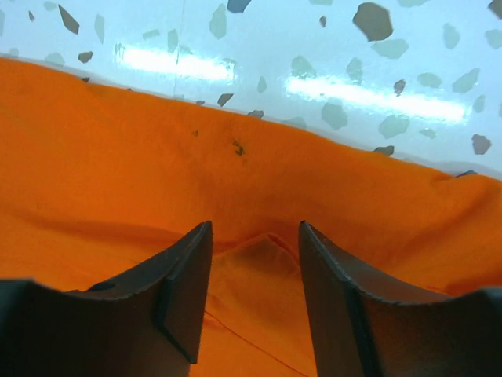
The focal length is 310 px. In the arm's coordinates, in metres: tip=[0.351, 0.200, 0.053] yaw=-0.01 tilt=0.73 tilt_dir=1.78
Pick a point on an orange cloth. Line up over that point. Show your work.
Orange cloth: pixel (112, 172)
Spot straight below the gripper: (265, 215)
Gap right in the image ≈ -0.098 m
Gap up in the image ≈ 0.024 m
Image right, in the arm's axes = (cos(yaw), sin(yaw)) = (cos(-0.01), sin(-0.01)) = (1.000, -0.010)
Image up, in the arm's axes = (-sin(yaw), cos(yaw)) = (0.010, 1.000)
Move = gap right · image right + gap up · image up = -0.098 · (1.000, -0.010) + 0.024 · (0.010, 1.000) = (-0.098, 0.025) m
Target = tip + move = (0.351, 0.200) + (-0.098, 0.025) = (0.253, 0.225) m
Length of the move = √((-0.098)² + 0.025²) = 0.101 m
Lined up already (within 0.02 m)? 0.101 ≥ 0.02, so no
